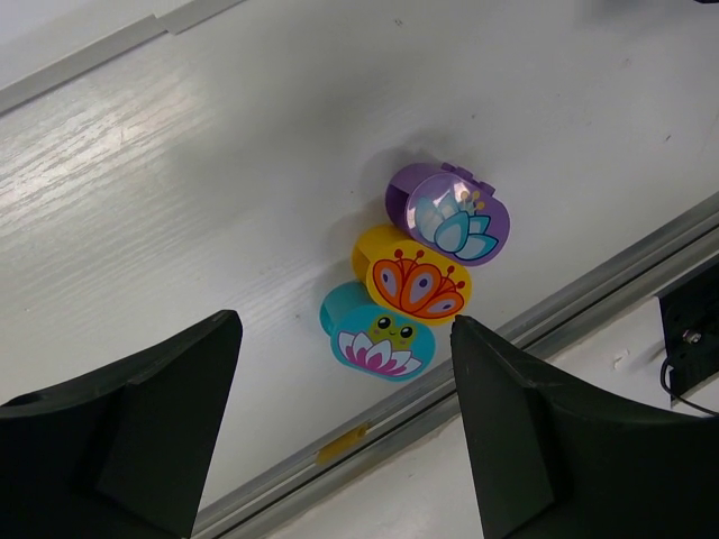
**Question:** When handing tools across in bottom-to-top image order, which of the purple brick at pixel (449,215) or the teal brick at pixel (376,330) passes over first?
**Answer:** The teal brick.

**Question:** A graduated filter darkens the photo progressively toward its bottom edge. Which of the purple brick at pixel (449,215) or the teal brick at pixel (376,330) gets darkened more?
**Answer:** The teal brick.

